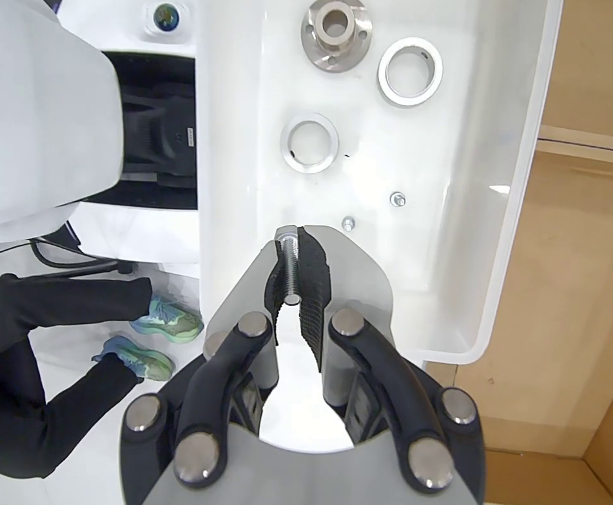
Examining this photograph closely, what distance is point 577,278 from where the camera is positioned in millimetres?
264

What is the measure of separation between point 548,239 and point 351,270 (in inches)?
9.98

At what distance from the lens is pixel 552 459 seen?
0.312 m

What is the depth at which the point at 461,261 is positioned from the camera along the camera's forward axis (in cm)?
24.3

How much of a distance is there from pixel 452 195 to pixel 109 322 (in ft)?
4.154

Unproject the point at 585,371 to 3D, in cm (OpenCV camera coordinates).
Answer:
(28.0, 12.1, 28.7)

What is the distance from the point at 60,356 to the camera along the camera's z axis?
126.4cm

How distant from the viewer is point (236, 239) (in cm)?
30.1

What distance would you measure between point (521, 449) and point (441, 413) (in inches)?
14.61

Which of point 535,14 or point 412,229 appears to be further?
point 412,229

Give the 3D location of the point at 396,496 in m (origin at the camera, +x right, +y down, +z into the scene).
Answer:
(0.016, 0.043, 0.053)

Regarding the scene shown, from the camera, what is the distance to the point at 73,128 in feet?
0.887

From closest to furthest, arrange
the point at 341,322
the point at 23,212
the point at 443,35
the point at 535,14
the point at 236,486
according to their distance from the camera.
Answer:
the point at 236,486 → the point at 341,322 → the point at 535,14 → the point at 443,35 → the point at 23,212

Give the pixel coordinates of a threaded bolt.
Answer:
(288, 267)

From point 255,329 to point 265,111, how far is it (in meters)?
0.233

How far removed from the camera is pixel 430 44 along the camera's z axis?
22.3 cm

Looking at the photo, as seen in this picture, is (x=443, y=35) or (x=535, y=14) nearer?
(x=535, y=14)

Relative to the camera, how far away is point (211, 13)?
173mm
